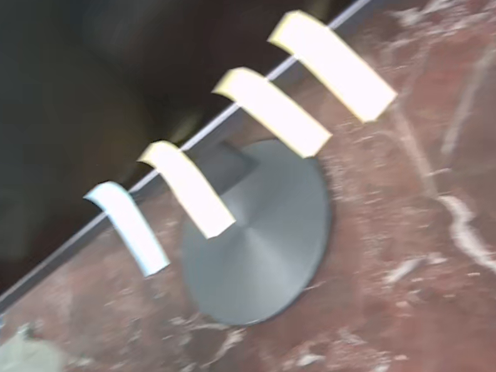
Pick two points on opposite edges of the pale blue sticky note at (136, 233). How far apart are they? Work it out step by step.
Real span ≈ 7.3 cm
Edges: (99, 185), (162, 267)
Span in pixels = √((162 - 99)² + (267 - 185)²) = 103 px
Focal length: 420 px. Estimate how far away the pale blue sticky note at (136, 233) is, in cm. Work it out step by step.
Distance = focal length · real span / span in pixels = 420 · 7.3 / 103 = 29.8 cm
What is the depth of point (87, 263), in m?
0.671
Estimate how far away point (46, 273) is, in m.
0.382
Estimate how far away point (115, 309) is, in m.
0.591
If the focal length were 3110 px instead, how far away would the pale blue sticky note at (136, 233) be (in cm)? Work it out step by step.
Distance = focal length · real span / span in pixels = 3110 · 7.3 / 103 = 220.4 cm
